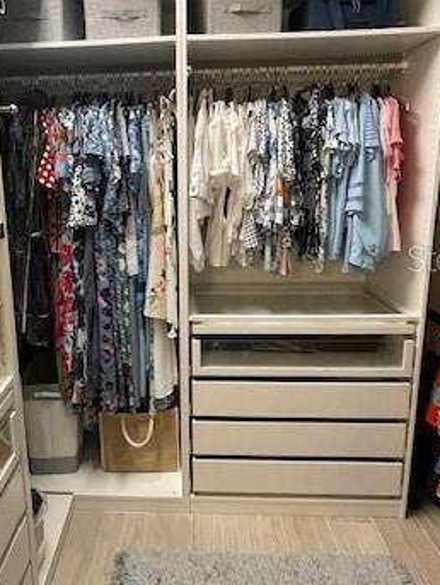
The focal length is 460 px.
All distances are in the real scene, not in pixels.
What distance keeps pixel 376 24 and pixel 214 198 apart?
2.75 ft

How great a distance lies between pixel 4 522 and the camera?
1.23 m

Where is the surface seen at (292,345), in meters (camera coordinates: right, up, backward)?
(0.29, -0.21, -2.01)

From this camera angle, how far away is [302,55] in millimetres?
1863

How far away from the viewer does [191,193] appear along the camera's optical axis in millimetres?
1683

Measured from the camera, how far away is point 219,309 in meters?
1.99

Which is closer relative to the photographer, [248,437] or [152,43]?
[152,43]

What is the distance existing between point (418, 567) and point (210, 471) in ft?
2.62

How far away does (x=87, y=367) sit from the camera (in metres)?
1.84

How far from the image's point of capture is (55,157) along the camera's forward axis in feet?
5.22

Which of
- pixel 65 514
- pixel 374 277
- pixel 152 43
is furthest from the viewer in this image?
pixel 374 277

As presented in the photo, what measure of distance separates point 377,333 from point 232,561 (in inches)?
39.5

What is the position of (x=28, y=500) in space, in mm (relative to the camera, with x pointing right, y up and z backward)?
(-606, -643, -1424)

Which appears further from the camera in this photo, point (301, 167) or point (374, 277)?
point (374, 277)

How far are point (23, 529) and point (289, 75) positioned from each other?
192 cm

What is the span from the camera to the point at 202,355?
1867 millimetres

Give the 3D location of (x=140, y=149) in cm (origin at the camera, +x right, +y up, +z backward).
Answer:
(-30, 54, -166)

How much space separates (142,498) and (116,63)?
71.8 inches

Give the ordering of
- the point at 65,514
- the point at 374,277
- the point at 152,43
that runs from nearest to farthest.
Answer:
the point at 152,43 → the point at 65,514 → the point at 374,277

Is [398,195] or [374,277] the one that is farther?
[374,277]

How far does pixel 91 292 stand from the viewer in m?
1.77

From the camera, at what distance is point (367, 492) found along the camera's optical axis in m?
2.03

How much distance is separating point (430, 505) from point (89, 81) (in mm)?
2297
